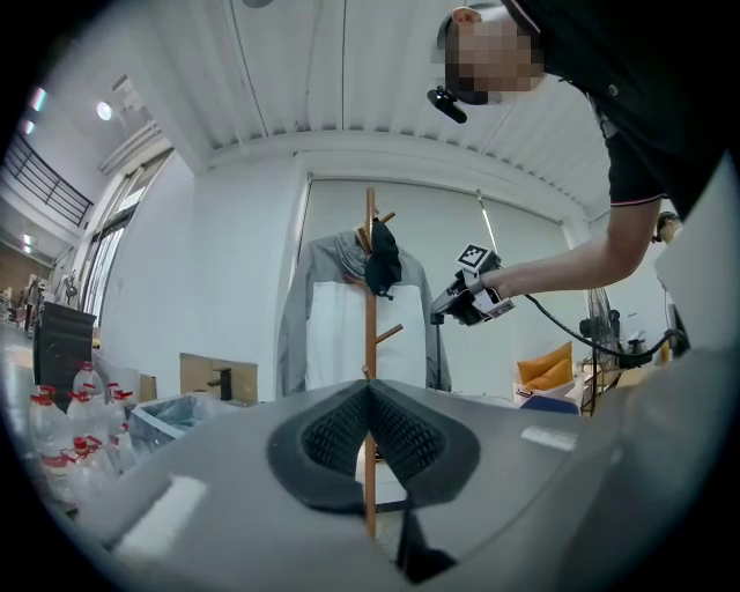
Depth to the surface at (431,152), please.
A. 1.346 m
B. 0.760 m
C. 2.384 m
A.
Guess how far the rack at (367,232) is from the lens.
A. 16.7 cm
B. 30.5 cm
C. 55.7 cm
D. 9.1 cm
C.
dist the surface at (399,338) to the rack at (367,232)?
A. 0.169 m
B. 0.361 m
B.
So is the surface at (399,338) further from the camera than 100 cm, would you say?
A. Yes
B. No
B.
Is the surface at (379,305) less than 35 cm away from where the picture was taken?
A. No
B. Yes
A.
